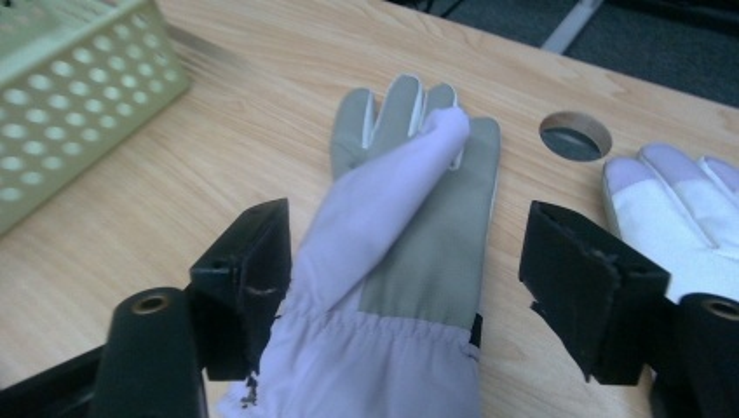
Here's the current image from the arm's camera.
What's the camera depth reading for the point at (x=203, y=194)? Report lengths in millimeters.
263 millimeters
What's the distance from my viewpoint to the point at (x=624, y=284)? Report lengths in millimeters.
65 millimeters
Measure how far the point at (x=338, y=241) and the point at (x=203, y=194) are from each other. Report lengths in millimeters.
123 millimeters
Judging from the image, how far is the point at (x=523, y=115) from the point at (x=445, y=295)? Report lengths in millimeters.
173 millimeters
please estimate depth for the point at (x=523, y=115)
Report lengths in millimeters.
289 millimeters
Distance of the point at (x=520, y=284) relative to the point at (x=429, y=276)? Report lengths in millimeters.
61 millimeters
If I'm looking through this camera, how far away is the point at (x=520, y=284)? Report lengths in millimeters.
217 millimeters
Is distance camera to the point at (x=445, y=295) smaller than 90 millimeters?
nope
